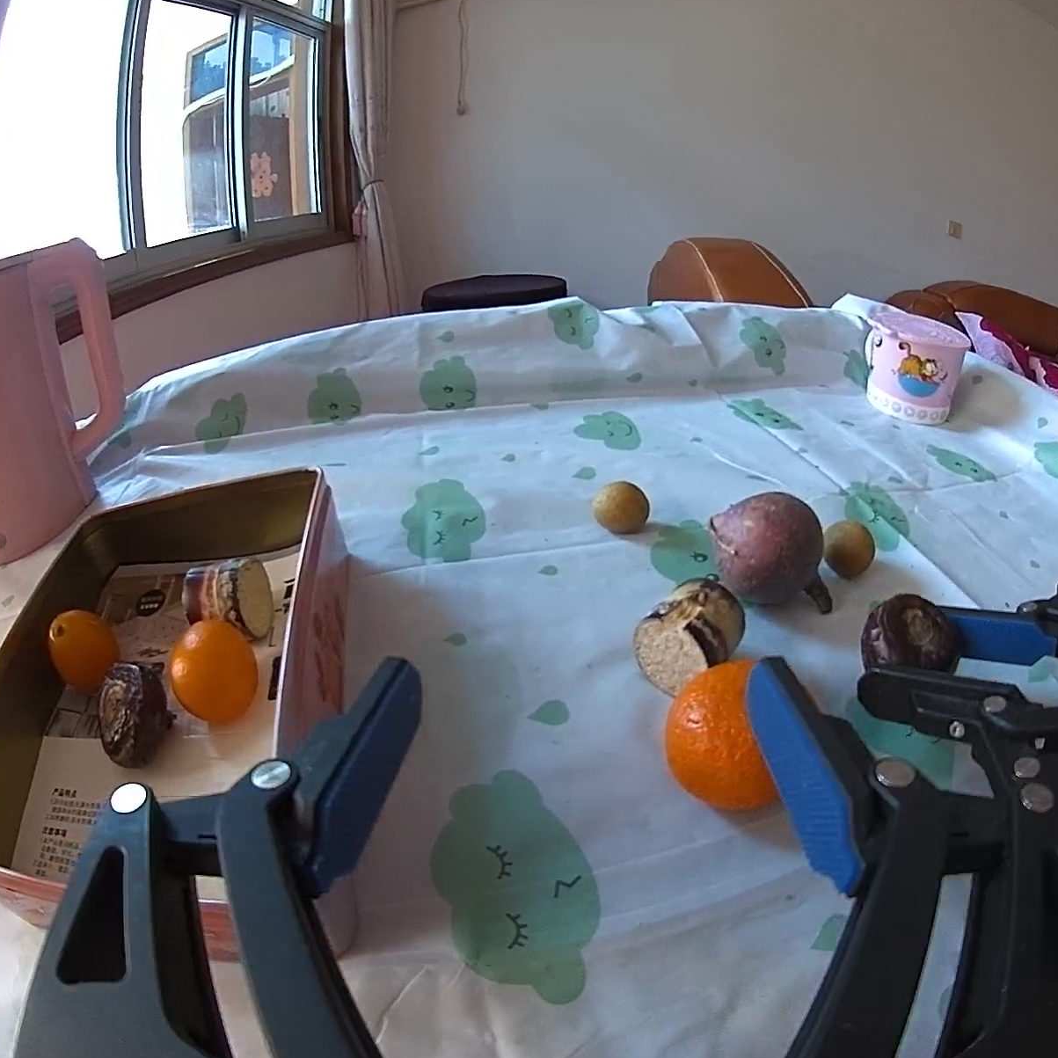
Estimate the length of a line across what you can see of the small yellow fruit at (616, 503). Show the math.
True span ≈ 2.8 cm
Endpoints: (598, 491), (644, 524)
Apparent span = √((644 − 598)² + (524 − 491)²) = 57 px
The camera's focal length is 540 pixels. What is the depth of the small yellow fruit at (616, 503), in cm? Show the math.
Depth = focal length × true span ÷ apparent span = 540 × 2.8 ÷ 57 = 26.5 cm
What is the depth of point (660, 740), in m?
0.164
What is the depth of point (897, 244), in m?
2.093
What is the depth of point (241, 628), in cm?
17.8
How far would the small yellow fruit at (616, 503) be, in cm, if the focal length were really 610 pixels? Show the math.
Depth = focal length × true span ÷ apparent span = 610 × 2.8 ÷ 57 = 30.0 cm
